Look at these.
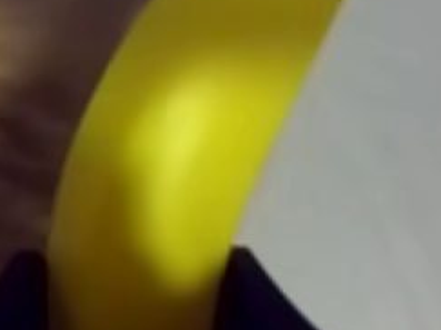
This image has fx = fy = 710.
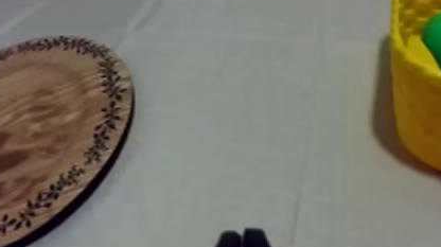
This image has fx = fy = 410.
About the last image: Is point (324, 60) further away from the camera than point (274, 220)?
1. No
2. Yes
2. Yes
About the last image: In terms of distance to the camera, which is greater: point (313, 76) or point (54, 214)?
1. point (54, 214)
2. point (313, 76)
2. point (313, 76)
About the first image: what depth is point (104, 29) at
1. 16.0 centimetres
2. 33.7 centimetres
2. 33.7 centimetres
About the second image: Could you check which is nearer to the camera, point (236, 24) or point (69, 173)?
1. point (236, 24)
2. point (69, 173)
2. point (69, 173)
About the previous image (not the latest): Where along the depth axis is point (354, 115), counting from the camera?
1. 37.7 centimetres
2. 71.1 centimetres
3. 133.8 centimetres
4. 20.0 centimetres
1. 37.7 centimetres
